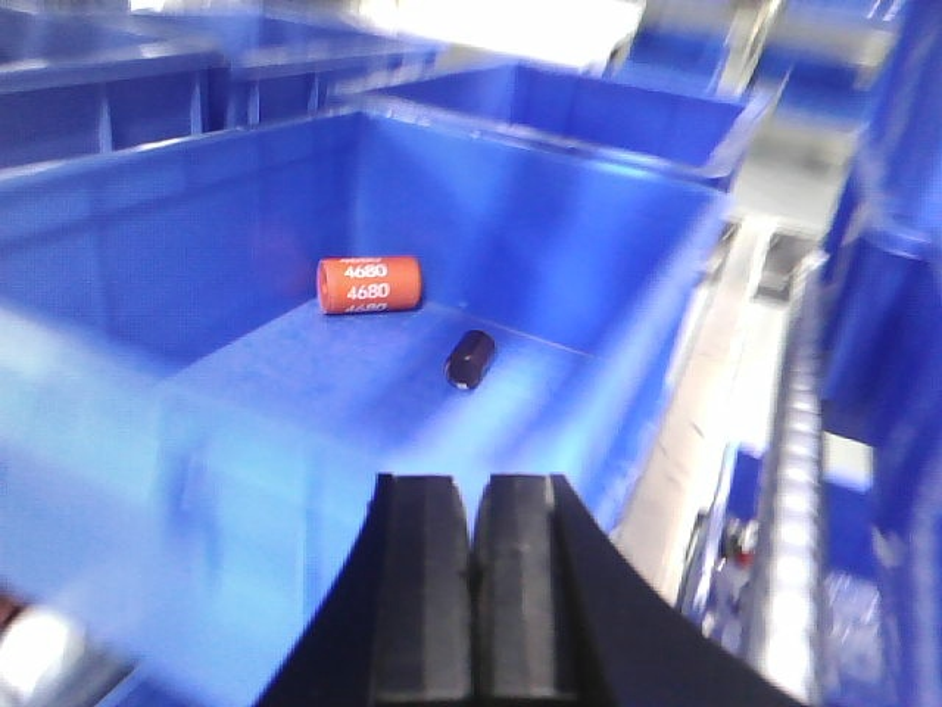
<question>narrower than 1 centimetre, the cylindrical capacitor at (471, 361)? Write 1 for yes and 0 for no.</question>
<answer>0</answer>
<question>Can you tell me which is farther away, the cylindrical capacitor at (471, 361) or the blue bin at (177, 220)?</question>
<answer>The cylindrical capacitor.</answer>
